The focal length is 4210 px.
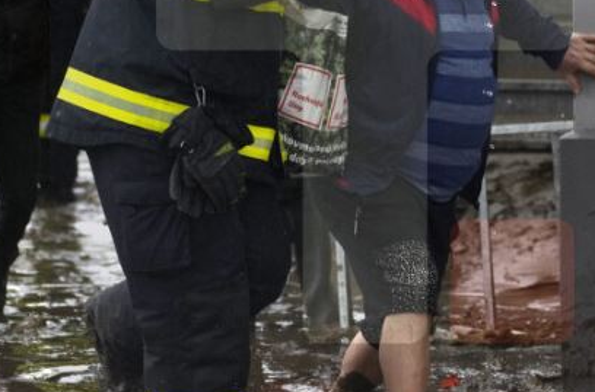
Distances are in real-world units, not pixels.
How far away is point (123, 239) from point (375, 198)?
944mm

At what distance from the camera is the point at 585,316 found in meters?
12.0

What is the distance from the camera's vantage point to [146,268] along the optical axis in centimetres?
1054

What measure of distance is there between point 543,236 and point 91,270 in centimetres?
173

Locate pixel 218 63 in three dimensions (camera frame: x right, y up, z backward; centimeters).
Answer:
(-20, 33, -1037)

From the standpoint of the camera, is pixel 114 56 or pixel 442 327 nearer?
pixel 114 56

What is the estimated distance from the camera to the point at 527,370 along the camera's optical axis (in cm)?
1270

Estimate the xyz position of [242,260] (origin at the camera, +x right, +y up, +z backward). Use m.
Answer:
(-0.14, -0.16, -10.76)

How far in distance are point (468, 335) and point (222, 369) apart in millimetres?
2976

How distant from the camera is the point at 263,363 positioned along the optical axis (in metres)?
13.1

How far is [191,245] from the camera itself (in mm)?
10546

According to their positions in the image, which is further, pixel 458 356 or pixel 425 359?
pixel 458 356

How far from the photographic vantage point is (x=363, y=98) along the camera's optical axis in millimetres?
11152

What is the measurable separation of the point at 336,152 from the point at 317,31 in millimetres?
343

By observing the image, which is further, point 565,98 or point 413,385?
point 565,98

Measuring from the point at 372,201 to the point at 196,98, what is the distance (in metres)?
0.99

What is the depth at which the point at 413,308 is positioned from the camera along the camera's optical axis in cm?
1115

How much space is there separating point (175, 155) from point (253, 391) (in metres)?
2.14

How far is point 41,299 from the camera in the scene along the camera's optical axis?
48.8 feet

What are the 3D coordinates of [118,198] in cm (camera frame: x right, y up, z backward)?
(-45, -1, -1055)

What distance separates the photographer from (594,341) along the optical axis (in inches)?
472
